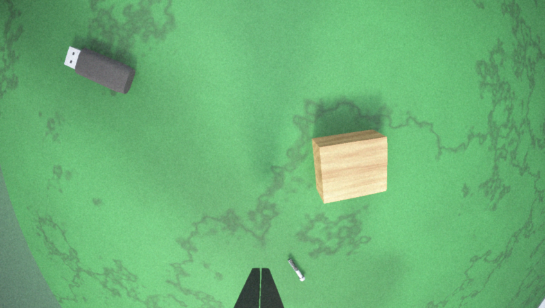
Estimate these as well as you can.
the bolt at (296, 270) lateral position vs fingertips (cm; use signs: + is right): 2.4
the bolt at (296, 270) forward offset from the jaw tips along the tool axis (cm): 3.6
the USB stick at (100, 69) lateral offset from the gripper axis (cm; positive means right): -9.1
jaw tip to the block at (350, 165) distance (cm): 7.5
